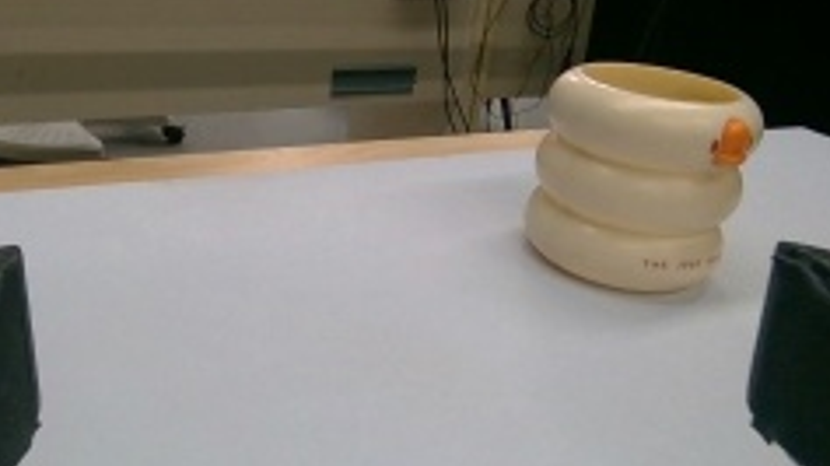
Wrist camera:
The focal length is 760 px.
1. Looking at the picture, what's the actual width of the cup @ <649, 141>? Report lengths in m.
Approximately 0.098 m
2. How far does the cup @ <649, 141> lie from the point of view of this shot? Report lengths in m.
Approximately 0.351 m
